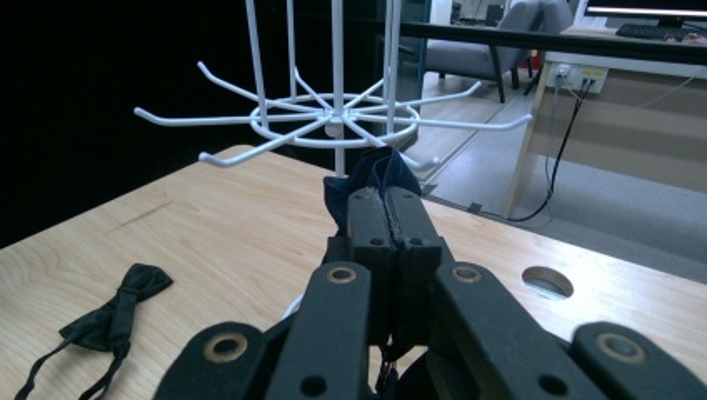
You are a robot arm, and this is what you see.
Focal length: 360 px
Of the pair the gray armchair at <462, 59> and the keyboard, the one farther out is the gray armchair.
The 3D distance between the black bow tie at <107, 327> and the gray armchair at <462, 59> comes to 315 cm.
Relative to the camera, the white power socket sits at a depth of 123 cm.
